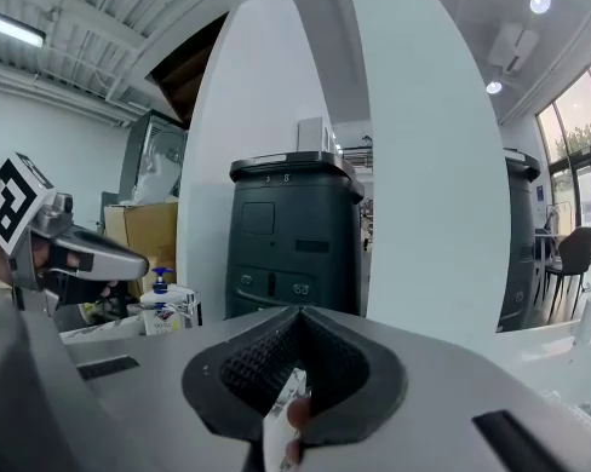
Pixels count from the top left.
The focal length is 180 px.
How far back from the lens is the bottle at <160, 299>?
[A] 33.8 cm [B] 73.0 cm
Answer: A
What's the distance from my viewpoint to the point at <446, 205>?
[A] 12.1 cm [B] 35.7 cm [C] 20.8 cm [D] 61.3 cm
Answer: C
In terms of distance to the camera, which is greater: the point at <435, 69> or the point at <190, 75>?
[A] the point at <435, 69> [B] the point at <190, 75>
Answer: B
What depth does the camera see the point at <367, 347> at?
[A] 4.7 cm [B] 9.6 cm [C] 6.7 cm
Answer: C
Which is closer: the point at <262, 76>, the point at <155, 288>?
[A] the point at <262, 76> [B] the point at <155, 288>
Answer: B
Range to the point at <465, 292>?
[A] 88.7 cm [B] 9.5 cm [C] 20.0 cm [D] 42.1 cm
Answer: C
